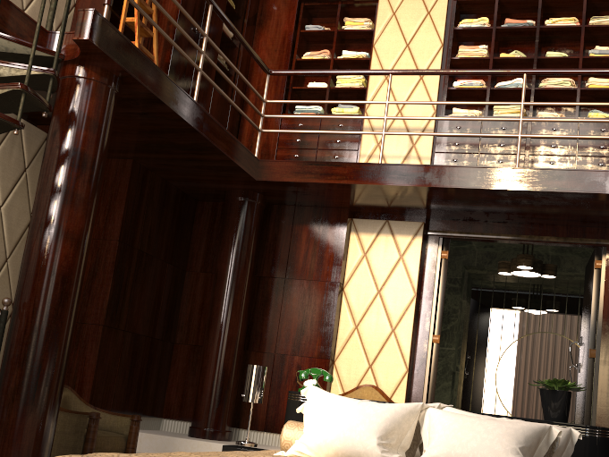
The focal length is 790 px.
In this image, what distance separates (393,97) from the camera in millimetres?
6613

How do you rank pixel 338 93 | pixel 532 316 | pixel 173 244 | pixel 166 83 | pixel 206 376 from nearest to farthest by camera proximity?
pixel 166 83, pixel 206 376, pixel 173 244, pixel 338 93, pixel 532 316

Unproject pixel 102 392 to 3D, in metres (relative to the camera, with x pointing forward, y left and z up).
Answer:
(5.61, 1.42, -1.15)

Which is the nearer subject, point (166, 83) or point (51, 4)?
point (51, 4)

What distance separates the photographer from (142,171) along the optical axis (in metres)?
5.99

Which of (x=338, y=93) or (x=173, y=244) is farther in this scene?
(x=338, y=93)

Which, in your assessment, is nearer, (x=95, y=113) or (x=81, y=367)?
(x=95, y=113)

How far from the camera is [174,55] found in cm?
598

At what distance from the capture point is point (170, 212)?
252 inches

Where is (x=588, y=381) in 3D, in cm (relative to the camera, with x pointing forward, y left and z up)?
(571, -210, -113)

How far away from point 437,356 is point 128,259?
2.46 metres

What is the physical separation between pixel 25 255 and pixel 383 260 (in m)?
2.97

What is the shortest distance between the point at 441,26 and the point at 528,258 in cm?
207

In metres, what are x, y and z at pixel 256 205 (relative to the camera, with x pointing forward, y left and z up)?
(6.30, 0.38, 0.18)

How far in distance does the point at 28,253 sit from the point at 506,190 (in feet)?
10.1

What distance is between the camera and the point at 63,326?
4036 millimetres

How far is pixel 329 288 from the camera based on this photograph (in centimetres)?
625

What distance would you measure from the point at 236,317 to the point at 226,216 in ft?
2.63

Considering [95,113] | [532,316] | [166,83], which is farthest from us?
[532,316]

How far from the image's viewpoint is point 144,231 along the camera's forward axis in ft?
19.8

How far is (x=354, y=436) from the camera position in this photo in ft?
9.88

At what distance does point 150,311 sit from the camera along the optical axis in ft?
20.3

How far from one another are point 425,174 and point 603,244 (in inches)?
60.4
